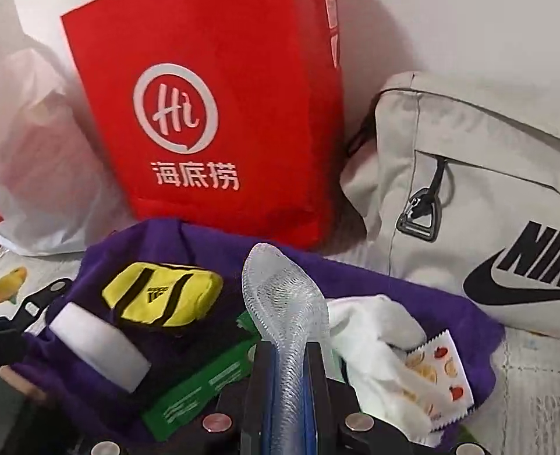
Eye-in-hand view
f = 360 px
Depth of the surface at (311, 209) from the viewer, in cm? about 31.0 centimeters
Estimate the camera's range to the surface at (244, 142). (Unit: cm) about 28.3 centimeters
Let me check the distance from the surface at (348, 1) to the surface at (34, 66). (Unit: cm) about 33.2 centimeters
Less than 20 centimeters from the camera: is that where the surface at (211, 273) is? no
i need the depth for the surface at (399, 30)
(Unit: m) about 0.304 meters
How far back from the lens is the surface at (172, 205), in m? about 0.363 meters
